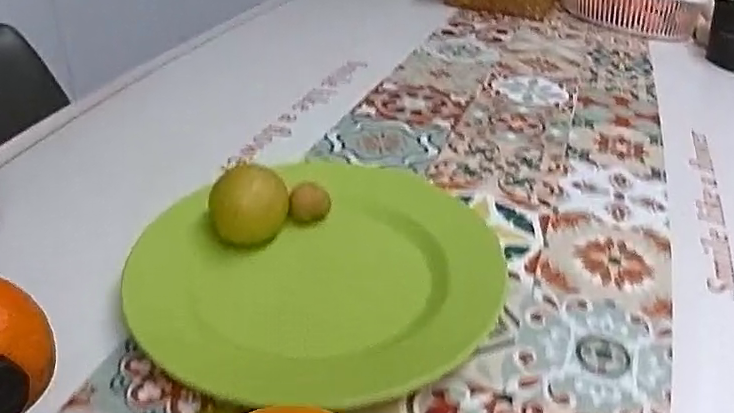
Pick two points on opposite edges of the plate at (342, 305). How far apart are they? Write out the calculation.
Physical span ≈ 21.2 cm
Edge pixels: (122, 277), (506, 293)
Span in pixels = √((506 − 122)² + (293 − 277)²) = 384 px
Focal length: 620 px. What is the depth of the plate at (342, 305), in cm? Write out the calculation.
Distance from the camera = focal length × physical span / span in pixels = 620 × 21.2 / 384 = 34.2 cm
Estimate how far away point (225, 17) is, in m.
1.575
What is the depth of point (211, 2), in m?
1.505
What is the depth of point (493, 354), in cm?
30.7
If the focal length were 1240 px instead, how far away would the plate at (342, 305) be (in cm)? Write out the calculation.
Distance from the camera = focal length × physical span / span in pixels = 1240 × 21.2 / 384 = 68.5 cm
